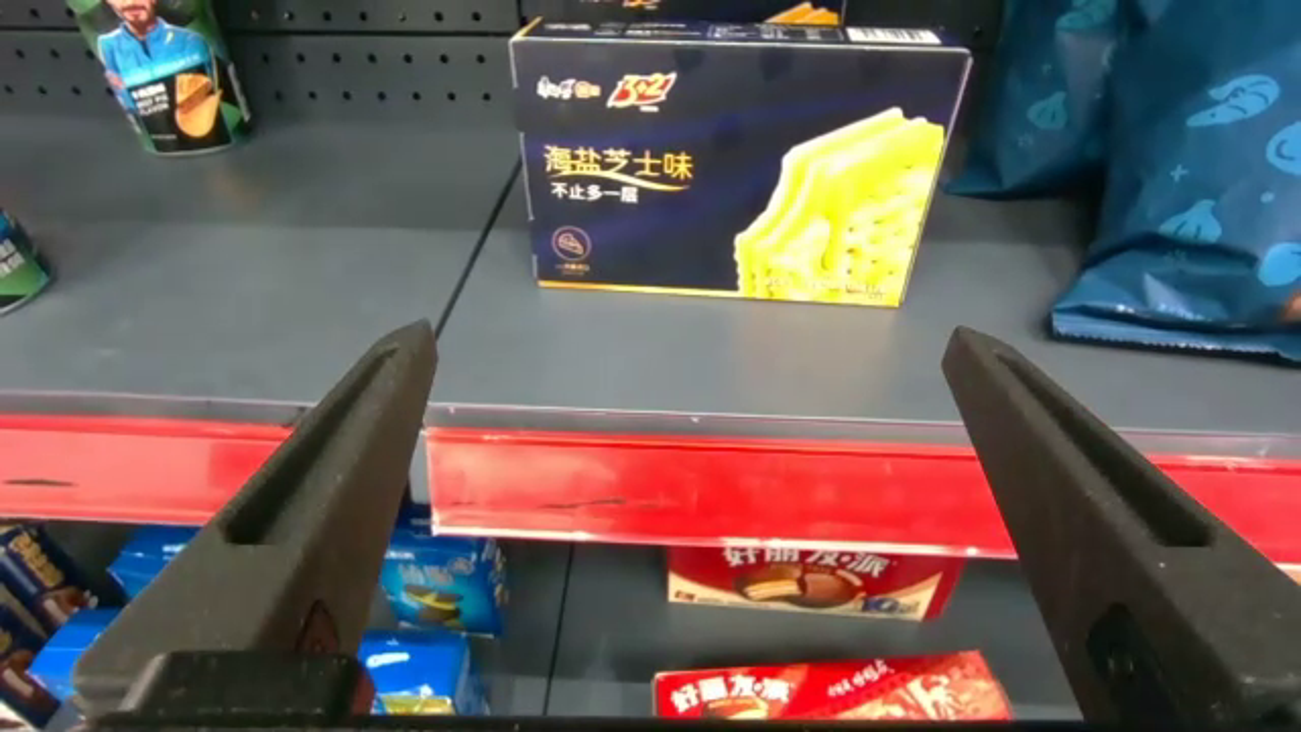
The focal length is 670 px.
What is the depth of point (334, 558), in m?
0.081
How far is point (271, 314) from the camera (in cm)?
29.7
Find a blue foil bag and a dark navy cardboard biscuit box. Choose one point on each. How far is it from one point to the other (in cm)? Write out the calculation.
Blue foil bag: at (1180, 165), depth ~ 27.6 cm
Dark navy cardboard biscuit box: at (742, 165), depth ~ 28.8 cm
Offset across the image ~ 18.3 cm
Depth offset = 28.8 - 27.6 = 1.2 cm
Straight-line distance = sqrt(offset across the image**2 + depth offset**2) = sqrt(18.3**2 + 1.2**2) = 18.3 cm
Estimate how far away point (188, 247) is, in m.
0.342
